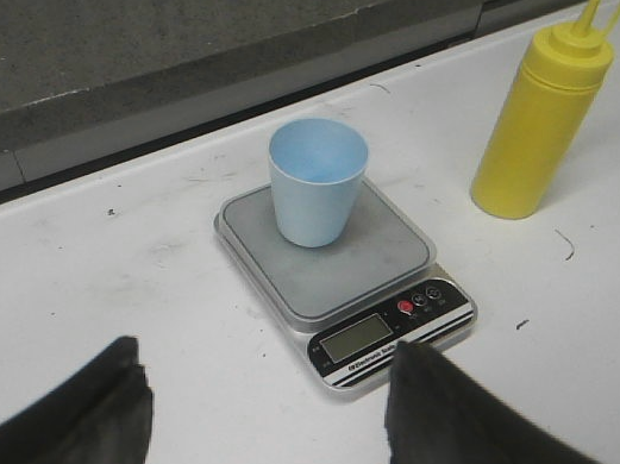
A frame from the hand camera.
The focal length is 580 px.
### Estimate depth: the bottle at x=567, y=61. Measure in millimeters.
438 mm

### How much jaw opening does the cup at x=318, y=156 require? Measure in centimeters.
6.4 cm

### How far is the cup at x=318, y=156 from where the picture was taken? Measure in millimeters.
461 mm

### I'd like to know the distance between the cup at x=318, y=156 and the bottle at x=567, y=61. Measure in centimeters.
19.6 cm

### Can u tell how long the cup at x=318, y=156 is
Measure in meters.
0.099 m

